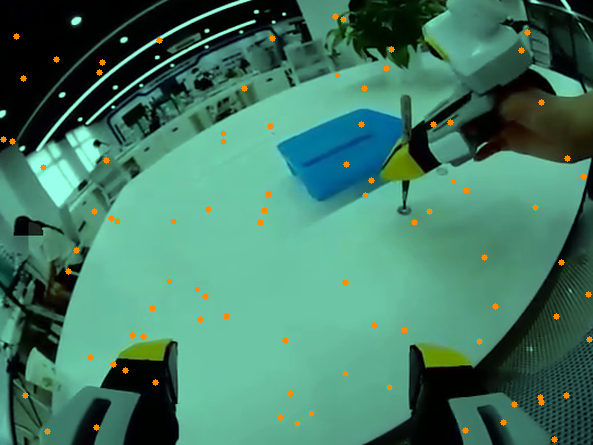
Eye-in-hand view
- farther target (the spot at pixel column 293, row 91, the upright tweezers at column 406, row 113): spot at pixel column 293, row 91
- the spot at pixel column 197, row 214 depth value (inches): 16
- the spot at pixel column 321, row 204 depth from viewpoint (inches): 12
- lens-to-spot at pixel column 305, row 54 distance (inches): 90
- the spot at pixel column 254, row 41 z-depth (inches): 166
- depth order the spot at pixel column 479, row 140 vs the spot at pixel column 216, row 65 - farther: spot at pixel column 216, row 65
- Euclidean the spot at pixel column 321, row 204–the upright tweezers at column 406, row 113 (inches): 6
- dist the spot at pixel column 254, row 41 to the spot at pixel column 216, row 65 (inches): 40
